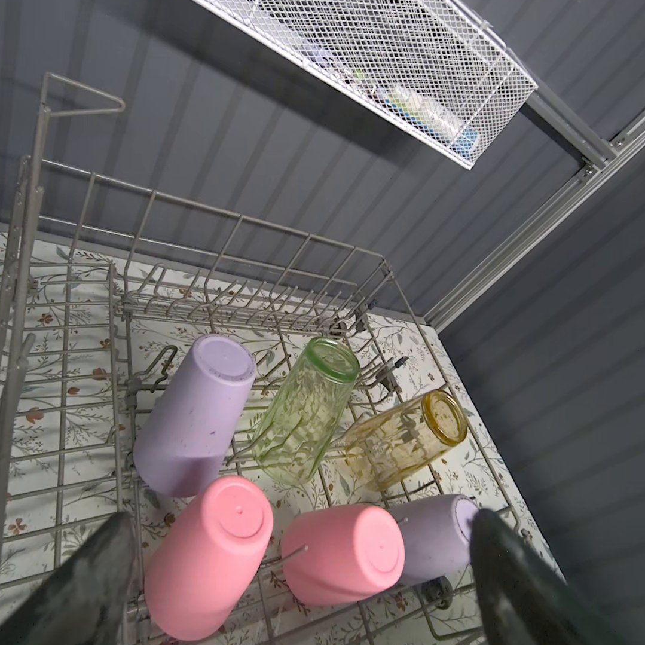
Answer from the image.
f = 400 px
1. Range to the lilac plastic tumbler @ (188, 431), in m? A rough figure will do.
0.34 meters
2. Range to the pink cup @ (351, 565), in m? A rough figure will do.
0.34 meters
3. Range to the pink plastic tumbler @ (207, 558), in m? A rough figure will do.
0.28 meters
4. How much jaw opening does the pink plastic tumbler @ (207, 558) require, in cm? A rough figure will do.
7 centimeters
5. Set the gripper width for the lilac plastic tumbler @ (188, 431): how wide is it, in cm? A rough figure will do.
7 centimeters
